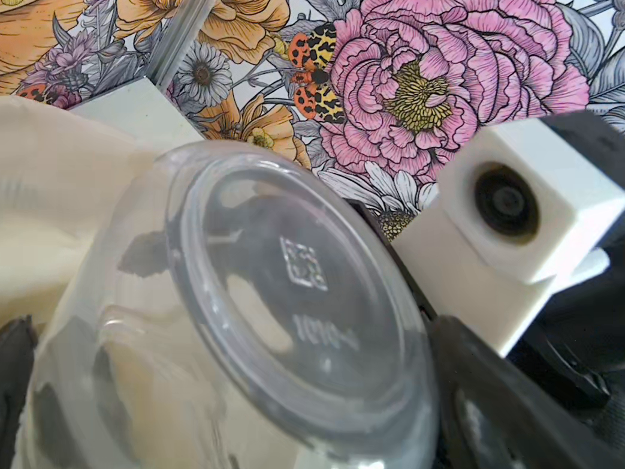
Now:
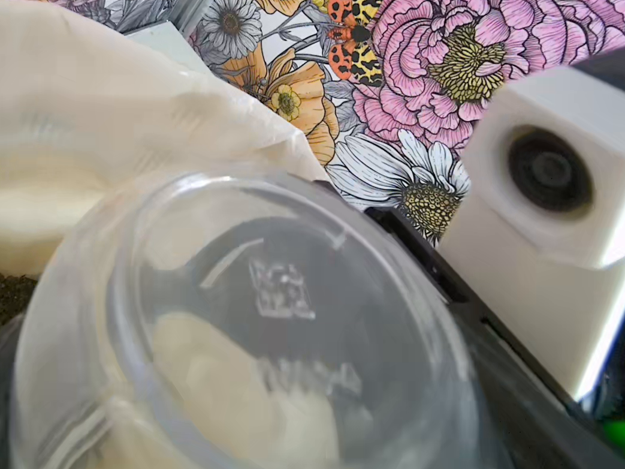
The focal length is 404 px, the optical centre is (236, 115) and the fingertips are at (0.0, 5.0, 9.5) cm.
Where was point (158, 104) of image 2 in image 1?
[117, 171]
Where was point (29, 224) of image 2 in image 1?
[9, 283]
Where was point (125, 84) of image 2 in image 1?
[85, 158]
